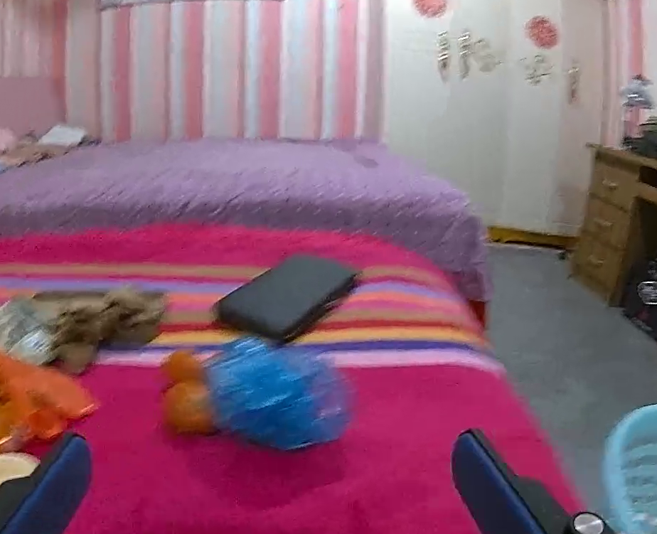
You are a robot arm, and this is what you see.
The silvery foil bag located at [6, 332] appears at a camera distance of 11.6 inches.
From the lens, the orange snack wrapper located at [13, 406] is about 7.9 inches away.
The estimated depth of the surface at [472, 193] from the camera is 100.6 inches.
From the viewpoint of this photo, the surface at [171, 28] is 101.7 inches away.
